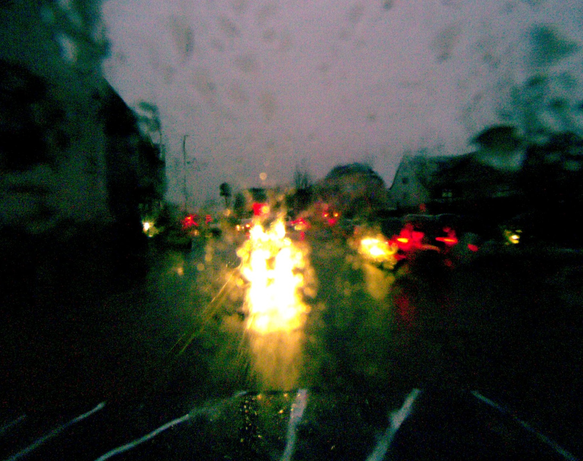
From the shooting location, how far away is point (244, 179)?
5157 cm

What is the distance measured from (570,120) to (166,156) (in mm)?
41885

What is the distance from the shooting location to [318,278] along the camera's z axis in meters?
9.40

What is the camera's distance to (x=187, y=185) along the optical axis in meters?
27.4

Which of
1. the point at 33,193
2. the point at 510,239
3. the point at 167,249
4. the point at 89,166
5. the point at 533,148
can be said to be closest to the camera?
the point at 33,193

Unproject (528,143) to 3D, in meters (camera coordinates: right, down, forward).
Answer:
(6.59, -2.39, 8.98)

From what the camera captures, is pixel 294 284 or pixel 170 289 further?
pixel 294 284

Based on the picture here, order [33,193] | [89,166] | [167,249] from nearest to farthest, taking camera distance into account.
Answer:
[33,193] < [89,166] < [167,249]

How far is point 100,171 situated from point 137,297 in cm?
262

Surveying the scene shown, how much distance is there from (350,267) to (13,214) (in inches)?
343

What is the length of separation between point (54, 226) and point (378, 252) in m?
8.40

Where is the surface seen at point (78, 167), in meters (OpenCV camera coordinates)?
(-3.65, -1.08, 5.92)

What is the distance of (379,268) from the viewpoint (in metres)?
11.1

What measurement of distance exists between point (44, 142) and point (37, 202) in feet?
3.11

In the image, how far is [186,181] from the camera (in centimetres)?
2739

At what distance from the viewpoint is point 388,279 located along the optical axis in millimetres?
8929

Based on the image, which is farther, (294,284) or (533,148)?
(533,148)

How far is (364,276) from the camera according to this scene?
9.42 m

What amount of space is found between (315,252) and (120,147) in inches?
439

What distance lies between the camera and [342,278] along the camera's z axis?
9.34m

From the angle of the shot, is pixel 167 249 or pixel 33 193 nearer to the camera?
pixel 33 193

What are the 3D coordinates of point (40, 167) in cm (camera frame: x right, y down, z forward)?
(-382, -97, 528)

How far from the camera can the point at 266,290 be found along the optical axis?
826cm
